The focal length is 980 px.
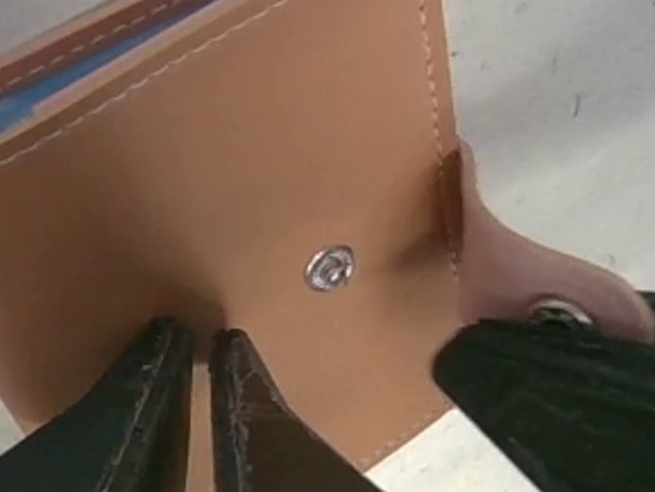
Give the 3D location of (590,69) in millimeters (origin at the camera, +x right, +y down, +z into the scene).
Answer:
(51, -35, 200)

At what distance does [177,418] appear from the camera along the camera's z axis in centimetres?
13.3

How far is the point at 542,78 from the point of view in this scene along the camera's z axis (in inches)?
7.54

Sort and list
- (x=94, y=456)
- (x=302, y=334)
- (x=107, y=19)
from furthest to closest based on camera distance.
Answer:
(x=302, y=334) > (x=107, y=19) > (x=94, y=456)

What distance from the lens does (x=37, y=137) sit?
0.114 meters

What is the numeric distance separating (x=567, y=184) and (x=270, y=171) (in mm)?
98

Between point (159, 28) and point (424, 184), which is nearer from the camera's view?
point (159, 28)

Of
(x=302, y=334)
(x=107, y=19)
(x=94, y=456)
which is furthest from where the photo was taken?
(x=302, y=334)

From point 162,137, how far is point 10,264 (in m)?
0.025

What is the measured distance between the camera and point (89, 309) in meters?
0.132

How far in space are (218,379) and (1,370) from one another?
0.031 meters

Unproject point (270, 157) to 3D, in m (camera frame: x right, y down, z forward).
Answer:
(-0.008, -0.012, 0.138)

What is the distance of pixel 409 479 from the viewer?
0.248 metres

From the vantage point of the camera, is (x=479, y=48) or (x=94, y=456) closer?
(x=94, y=456)

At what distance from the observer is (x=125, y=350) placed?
12.7 cm

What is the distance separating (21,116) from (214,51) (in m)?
0.026

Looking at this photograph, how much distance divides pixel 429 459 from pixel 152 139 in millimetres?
148

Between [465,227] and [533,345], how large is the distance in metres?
0.022

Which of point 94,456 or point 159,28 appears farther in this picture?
point 159,28

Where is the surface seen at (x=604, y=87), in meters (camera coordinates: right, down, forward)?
(0.056, -0.033, 0.206)

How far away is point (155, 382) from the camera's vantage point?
0.115 m

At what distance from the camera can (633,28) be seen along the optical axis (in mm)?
202

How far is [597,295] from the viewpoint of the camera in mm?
140
